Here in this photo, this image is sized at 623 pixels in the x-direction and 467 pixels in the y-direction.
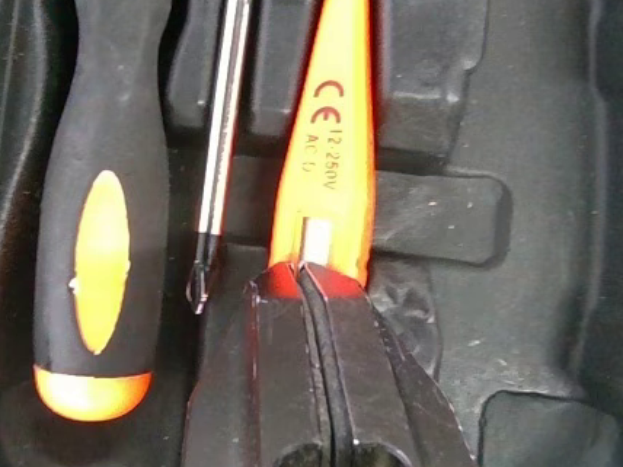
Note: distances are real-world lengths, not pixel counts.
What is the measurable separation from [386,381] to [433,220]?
0.060 meters

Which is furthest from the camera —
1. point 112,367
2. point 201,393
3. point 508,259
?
point 508,259

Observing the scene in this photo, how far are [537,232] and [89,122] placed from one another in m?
0.090

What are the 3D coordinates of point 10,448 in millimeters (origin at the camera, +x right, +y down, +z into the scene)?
(-54, 39, 97)

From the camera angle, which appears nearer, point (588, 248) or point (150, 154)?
point (150, 154)

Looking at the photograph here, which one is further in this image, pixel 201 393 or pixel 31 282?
pixel 31 282

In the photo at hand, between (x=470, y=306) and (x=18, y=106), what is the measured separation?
0.094 metres

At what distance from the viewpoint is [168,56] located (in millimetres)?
103

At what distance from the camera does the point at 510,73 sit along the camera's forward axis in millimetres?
125

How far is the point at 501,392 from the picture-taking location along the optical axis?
12.1 cm

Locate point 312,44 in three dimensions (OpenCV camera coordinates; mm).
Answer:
(0, -34, 106)

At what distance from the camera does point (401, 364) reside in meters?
0.071

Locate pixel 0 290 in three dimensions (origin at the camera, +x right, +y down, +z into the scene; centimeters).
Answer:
(-5.3, 1.0, 9.4)

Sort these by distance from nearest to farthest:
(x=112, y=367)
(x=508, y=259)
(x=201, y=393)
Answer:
(x=201, y=393)
(x=112, y=367)
(x=508, y=259)

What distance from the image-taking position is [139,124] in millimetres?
96

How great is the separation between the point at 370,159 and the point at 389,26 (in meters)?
0.023

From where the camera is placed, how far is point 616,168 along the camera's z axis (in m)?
0.122

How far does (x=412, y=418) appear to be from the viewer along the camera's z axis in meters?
0.064

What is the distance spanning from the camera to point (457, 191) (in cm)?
12.2

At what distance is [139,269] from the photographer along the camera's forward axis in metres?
0.094

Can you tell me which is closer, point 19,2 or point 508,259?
point 19,2

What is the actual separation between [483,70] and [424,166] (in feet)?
0.087

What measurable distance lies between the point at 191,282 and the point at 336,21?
0.053 m
